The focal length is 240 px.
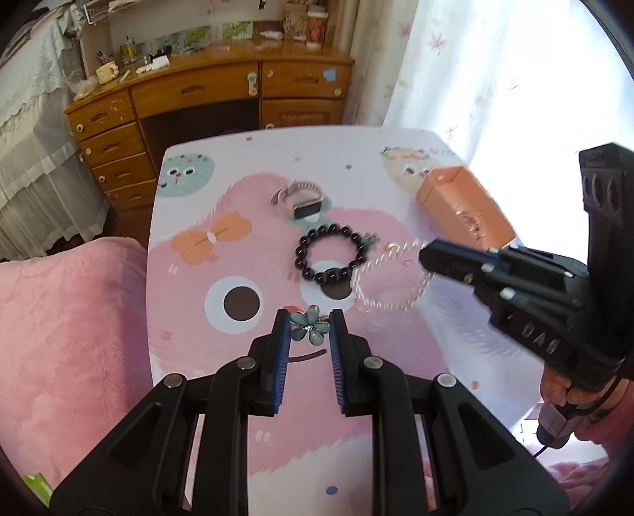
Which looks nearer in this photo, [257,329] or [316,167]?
[257,329]

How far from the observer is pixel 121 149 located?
2.494 feet

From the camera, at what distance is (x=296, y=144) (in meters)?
0.444

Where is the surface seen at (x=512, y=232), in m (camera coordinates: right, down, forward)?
(0.365, -0.035, 0.334)

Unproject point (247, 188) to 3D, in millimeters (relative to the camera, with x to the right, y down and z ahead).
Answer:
(-100, -99, 367)

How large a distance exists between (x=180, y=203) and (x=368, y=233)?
0.289 metres

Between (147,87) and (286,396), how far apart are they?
1.029 metres

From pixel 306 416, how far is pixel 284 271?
0.172 m

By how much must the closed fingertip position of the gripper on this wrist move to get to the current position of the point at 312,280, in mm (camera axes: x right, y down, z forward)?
(1, 0, 164)

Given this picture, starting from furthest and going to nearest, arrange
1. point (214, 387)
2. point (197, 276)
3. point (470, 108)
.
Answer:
point (470, 108) > point (197, 276) > point (214, 387)

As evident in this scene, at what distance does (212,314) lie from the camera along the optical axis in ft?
0.848

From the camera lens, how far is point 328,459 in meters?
0.186

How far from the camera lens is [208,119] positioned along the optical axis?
0.835 m

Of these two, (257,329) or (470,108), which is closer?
(257,329)

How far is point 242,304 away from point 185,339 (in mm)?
80

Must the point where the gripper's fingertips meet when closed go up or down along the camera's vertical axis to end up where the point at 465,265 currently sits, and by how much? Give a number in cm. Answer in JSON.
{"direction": "up", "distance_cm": 2.6}

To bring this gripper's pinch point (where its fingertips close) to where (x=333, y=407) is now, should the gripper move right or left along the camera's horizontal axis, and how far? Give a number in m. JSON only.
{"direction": "right", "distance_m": 0.024}

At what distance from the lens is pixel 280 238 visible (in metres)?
0.323

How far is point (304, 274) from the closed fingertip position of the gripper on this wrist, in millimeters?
157

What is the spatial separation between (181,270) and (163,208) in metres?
0.124

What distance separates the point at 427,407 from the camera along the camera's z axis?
62 mm

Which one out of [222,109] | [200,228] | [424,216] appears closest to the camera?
[200,228]

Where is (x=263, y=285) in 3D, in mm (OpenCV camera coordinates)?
(-57, 40, 285)

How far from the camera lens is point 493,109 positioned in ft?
1.212

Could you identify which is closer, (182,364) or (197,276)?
(182,364)

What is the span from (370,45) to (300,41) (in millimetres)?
473

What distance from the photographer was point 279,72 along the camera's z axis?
72.5 centimetres
